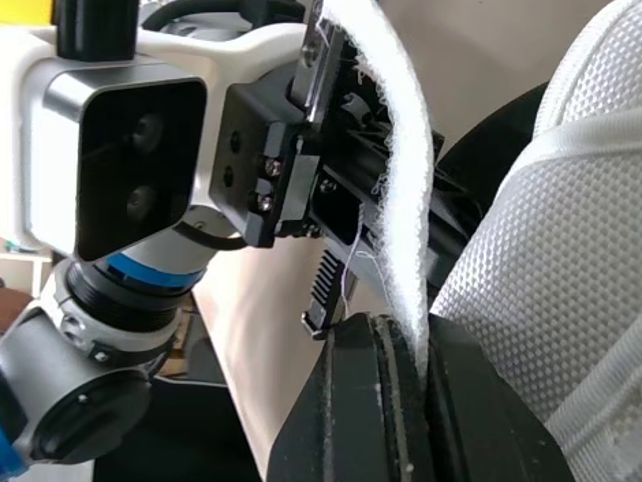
How far would I have to move to get from pixel <123, 111> to pixel <641, 434> in a straight line, in meters?
Answer: 0.107m
Which lies at the greater depth: pixel <123, 111> or pixel <641, 434>?
Answer: pixel <123, 111>
Length of the straight line joining pixel <541, 296> and pixel <338, 393>, in meters?
Answer: 0.042m
Looking at this photo, what's the depth of pixel <541, 296>, in meters?
Answer: 0.087m
Pixel <36, 216> from pixel <470, 22>, distance, in meters?
Answer: 0.153m
Which has the lower depth value, pixel <470, 22> or pixel <36, 216>?
Answer: pixel <36, 216>
between pixel <193, 77> and pixel <338, 393> which is further from camera
Answer: pixel <193, 77>
